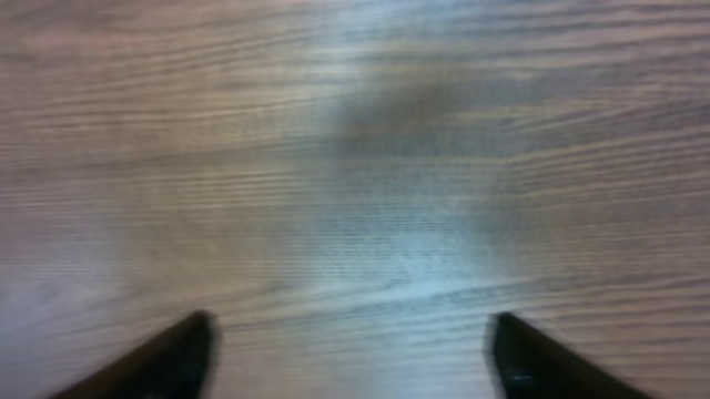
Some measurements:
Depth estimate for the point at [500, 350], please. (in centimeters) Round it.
9 centimeters.
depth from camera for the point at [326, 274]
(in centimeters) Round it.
22 centimeters.
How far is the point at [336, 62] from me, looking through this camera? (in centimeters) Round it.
18 centimeters.
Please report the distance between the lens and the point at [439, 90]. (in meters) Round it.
0.17 meters.
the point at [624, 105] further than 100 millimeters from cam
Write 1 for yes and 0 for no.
1
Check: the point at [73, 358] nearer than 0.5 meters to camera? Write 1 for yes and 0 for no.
1
